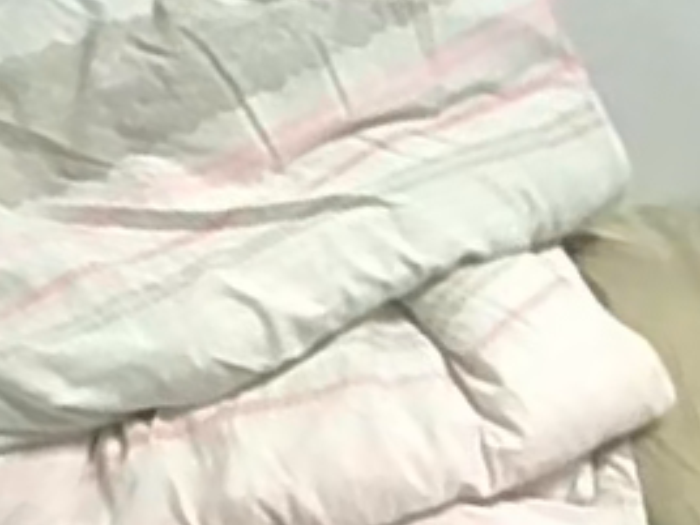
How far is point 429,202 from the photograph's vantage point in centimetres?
133.2

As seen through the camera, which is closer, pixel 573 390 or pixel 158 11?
pixel 573 390

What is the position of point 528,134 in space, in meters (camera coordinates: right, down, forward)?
(0.164, -0.116, 1.413)

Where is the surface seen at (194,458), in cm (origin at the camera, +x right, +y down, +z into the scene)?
(-12.8, 16.2, 126.2)

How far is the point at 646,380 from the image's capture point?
1.282 meters

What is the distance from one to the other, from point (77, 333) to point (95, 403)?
59 mm

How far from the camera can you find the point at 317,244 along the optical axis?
1296 millimetres

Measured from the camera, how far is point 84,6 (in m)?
1.405

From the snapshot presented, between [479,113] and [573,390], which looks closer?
[573,390]

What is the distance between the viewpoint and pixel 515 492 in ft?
4.264

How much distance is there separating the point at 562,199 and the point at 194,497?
0.432 metres

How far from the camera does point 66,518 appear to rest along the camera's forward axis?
125.5 centimetres

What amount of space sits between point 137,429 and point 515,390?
318 millimetres

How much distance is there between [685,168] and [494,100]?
0.351 metres

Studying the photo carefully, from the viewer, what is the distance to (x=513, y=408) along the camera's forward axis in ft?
4.167

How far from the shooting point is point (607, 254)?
151.2 centimetres

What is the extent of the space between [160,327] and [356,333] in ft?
0.596

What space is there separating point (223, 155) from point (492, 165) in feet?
0.787

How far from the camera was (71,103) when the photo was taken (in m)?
1.372

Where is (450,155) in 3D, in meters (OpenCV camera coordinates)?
(0.090, -0.095, 1.379)

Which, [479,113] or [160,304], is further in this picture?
[479,113]
